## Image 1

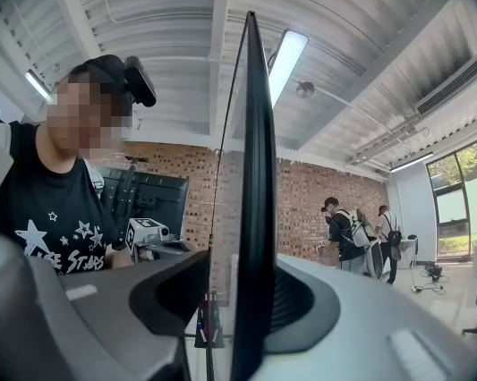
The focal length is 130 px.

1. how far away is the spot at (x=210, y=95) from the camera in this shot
I'd estimate 133 cm.
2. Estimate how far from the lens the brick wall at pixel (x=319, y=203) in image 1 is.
Roughly 210 cm.
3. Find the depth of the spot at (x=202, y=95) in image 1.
It's roughly 148 cm from the lens.
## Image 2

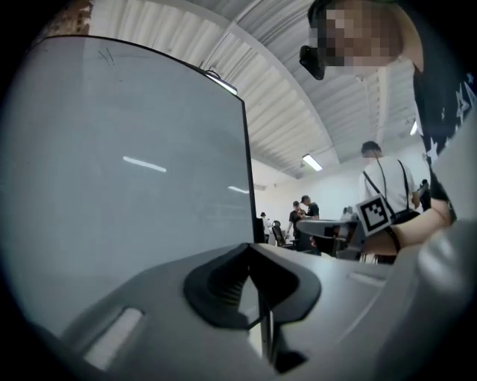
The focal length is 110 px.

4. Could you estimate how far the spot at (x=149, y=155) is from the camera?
Estimated at 18 cm.
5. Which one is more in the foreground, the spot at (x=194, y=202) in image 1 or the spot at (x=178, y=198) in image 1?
The spot at (x=178, y=198) in image 1 sits closer.
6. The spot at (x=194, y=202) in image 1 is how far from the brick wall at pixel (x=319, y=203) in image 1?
The distance is about 201 cm.
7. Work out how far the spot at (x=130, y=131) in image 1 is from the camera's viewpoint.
That's 185 cm.
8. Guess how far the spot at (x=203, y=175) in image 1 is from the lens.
190 cm from the camera.
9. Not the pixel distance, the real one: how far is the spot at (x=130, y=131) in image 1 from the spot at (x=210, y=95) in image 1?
It comes to 163 cm.
